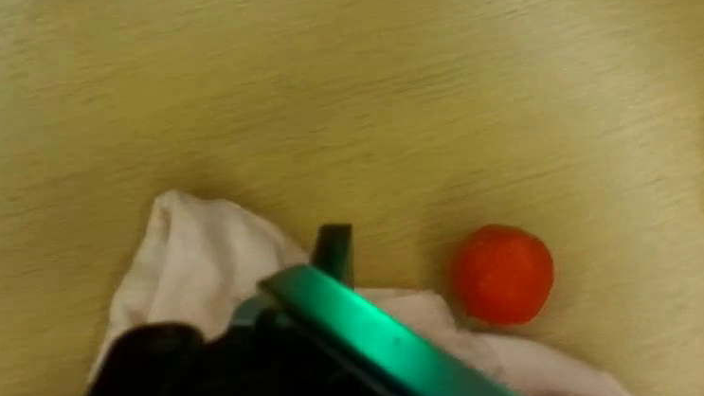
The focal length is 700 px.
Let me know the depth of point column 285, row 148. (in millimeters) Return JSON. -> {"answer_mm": 346}
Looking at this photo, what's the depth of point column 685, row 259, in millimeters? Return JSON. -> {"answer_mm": 343}
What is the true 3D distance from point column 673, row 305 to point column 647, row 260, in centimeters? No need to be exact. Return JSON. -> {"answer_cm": 3}
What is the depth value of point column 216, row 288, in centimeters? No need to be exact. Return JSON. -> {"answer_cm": 33}
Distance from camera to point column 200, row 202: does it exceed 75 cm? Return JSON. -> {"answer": false}
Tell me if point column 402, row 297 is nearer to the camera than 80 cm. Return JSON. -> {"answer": true}
